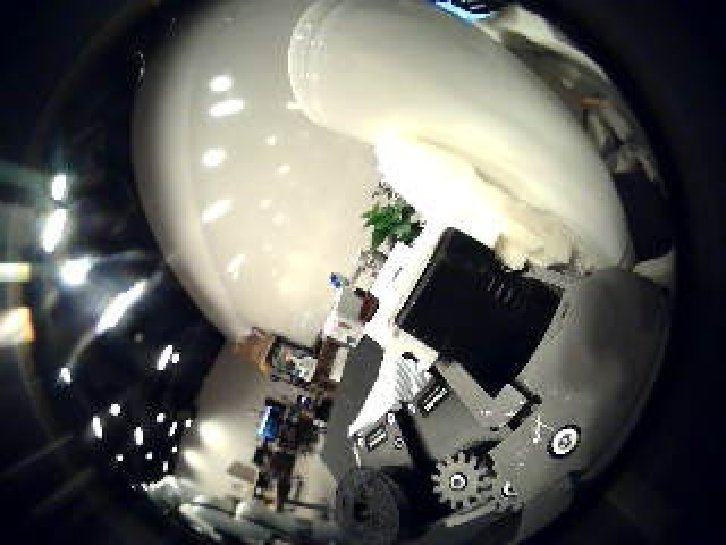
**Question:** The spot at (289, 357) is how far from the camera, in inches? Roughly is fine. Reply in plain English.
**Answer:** Relative to the camera, the spot at (289, 357) sits at a depth of 54 in.

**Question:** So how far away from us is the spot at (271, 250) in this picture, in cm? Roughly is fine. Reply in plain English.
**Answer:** From the lens, the spot at (271, 250) is about 103 cm away.

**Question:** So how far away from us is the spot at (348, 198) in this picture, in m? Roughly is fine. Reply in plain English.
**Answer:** The spot at (348, 198) has a depth from the camera of 0.68 m.

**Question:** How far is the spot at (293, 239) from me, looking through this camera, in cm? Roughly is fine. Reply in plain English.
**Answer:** The camera is separated from the spot at (293, 239) by 91 cm.

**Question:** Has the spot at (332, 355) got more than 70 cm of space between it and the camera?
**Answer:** yes

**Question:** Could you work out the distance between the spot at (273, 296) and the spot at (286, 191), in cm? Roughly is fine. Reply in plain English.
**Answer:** The direct distance between the spot at (273, 296) and the spot at (286, 191) works out to 104 cm.

